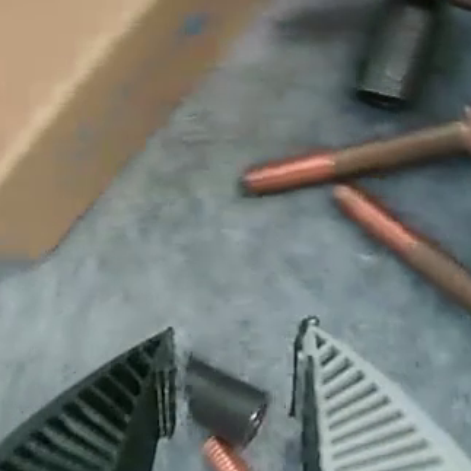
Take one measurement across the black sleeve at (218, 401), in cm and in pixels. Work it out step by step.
Real size ≈ 1.8 cm
Endpoints: (206, 427), (232, 375)
Size in the image = √((232 − 206)² + (427 − 375)²) = 58 px
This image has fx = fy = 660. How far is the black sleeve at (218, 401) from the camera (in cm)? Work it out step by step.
Distance from the camera = focal length × real size ÷ size in the image = 660 × 1.8 ÷ 58 = 20.5 cm
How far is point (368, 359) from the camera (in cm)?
19.3
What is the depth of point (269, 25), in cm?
20.9
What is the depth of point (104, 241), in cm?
22.6
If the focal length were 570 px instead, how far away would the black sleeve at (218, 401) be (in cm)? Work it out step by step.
Distance from the camera = focal length × real size ÷ size in the image = 570 × 1.8 ÷ 58 = 17.7 cm
